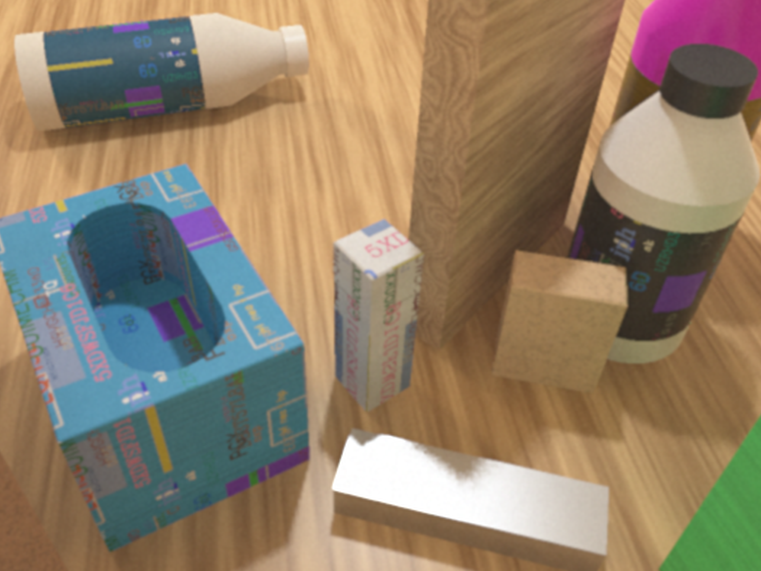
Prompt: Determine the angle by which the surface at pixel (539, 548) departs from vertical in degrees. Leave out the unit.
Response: 0

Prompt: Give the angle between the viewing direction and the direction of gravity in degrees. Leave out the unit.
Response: 45

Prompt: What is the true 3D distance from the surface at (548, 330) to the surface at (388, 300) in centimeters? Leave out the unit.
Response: 7

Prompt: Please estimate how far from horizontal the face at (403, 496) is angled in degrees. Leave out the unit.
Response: 1

